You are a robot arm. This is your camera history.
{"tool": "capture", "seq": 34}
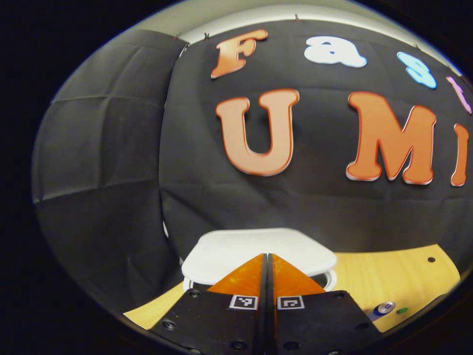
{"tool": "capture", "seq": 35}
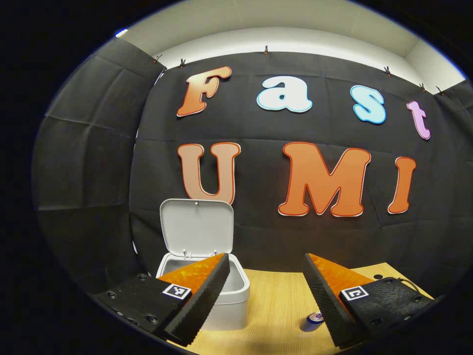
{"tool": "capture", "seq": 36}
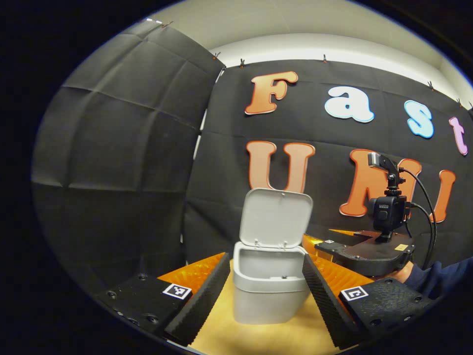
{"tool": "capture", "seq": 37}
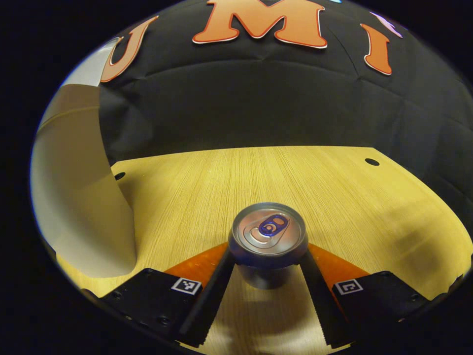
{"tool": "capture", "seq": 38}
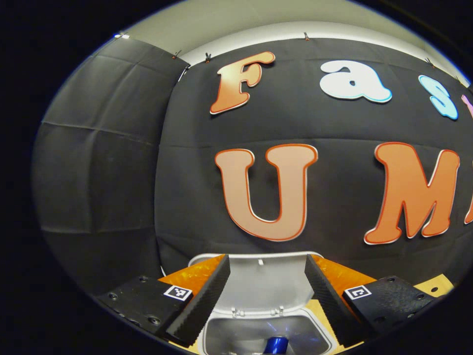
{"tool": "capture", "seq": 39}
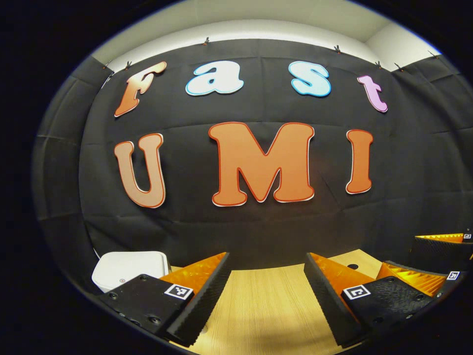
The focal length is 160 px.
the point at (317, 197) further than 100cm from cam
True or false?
False.
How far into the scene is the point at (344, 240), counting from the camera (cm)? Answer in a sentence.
The point at (344, 240) sits 56cm from the camera.
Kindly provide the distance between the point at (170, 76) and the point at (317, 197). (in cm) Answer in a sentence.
The distance of the point at (170, 76) from the point at (317, 197) is about 87cm.
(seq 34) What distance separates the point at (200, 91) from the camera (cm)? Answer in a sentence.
The range from the camera to the point at (200, 91) is 57cm.
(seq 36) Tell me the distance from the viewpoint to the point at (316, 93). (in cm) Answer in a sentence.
The camera is separated from the point at (316, 93) by 60cm.
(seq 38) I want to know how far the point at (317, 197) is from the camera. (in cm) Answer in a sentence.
The z-distance from the camera to the point at (317, 197) is 37cm.
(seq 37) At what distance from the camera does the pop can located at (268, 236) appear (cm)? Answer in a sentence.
As far as I can tell, the pop can located at (268, 236) is 11cm from the camera.
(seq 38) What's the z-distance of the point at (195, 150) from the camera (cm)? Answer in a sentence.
The camera is separated from the point at (195, 150) by 58cm.
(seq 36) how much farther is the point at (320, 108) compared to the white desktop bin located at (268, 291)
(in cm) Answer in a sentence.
Measured from the camera, the point at (320, 108) sits behind the white desktop bin located at (268, 291) by 34cm.
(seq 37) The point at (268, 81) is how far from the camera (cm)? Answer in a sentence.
Relative to the camera, the point at (268, 81) sits at a depth of 33cm.
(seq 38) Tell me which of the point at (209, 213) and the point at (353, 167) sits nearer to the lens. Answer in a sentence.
From the camera's viewpoint, the closer of the point at (209, 213) and the point at (353, 167) is the point at (353, 167).
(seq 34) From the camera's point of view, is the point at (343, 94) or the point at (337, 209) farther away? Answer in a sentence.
Comparing how far the point at (337, 209) and the point at (343, 94) are from the camera, the farther is the point at (337, 209).
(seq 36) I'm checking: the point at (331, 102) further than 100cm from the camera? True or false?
False.
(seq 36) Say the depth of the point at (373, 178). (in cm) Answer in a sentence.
The z-distance from the camera to the point at (373, 178) is 45cm.
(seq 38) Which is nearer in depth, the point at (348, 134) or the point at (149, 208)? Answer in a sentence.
The point at (348, 134) and the point at (149, 208) differ in depth, and the closer of them is the point at (348, 134).
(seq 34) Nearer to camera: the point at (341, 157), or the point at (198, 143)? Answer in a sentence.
Between the point at (341, 157) and the point at (198, 143), the one closer to the camera is the point at (341, 157).
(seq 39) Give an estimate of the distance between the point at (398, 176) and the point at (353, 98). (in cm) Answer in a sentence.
Measured in 3D, the distance from the point at (398, 176) to the point at (353, 98) is 49cm.
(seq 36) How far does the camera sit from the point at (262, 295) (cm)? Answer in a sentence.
The image puts the point at (262, 295) at a depth of 25cm.
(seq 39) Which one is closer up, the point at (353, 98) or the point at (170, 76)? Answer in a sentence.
From the camera's viewpoint, the closer of the point at (353, 98) and the point at (170, 76) is the point at (353, 98).
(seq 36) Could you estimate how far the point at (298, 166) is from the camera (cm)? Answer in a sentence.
The depth at the point at (298, 166) is 62cm.
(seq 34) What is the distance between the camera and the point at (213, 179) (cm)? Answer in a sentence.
The image puts the point at (213, 179) at a depth of 61cm.
